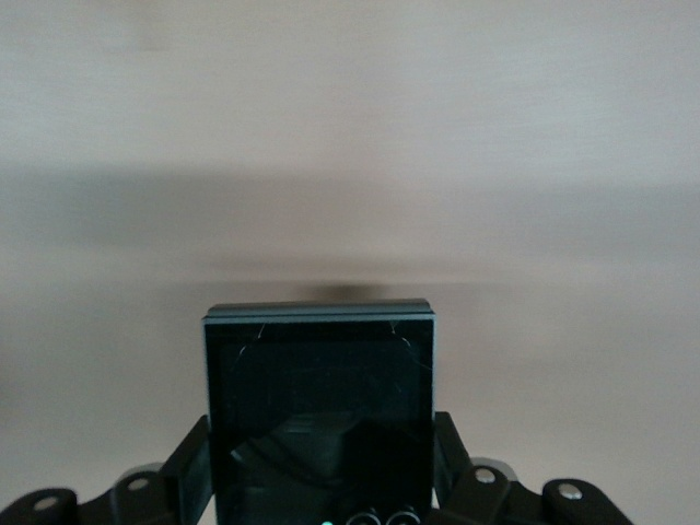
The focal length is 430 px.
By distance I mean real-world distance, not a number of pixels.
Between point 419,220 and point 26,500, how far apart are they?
149mm

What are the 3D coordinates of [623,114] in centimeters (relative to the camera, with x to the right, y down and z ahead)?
(10.9, -6.1, 16.9)

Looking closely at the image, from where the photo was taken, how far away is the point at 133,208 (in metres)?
0.171

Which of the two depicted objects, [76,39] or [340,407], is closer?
[340,407]

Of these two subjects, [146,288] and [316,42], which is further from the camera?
[146,288]

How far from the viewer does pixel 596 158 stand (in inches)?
6.79

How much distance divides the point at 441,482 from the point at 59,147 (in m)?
0.185

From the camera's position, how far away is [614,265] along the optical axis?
18.4 centimetres

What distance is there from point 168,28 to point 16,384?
0.165 metres

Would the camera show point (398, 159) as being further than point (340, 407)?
Yes

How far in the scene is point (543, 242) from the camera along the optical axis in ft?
0.592

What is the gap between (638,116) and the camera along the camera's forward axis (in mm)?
169

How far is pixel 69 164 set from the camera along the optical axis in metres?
0.166

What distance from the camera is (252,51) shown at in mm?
158

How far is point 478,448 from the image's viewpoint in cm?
20.4

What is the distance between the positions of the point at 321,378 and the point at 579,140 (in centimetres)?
13.9

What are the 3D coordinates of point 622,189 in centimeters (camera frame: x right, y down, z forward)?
(11.3, -3.2, 17.6)

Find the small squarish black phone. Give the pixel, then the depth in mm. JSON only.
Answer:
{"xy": [319, 395], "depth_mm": 132}
